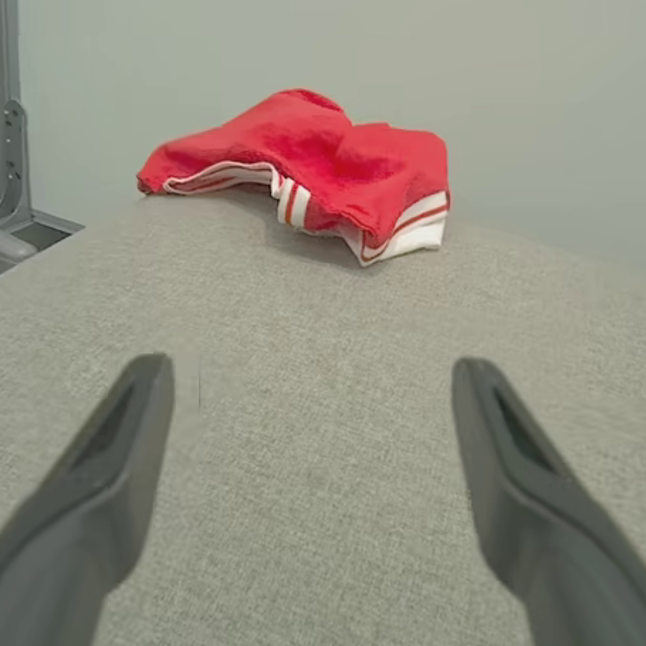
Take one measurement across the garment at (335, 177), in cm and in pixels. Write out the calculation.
Real span ≈ 18.9 cm
Opposite edges: (201, 133), (446, 214)
Apparent span = √((446 - 201)² + (214 - 133)²) = 258 px
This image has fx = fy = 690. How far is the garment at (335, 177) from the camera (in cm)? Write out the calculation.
Depth = focal length × real span / apparent span = 690 × 18.9 / 258 = 50.5 cm
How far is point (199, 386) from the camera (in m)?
0.304
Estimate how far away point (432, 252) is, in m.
0.454
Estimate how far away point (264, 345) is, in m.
0.335
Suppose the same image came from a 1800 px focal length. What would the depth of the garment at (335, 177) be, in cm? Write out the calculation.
Depth = focal length × real span / apparent span = 1800 × 18.9 / 258 = 131.9 cm
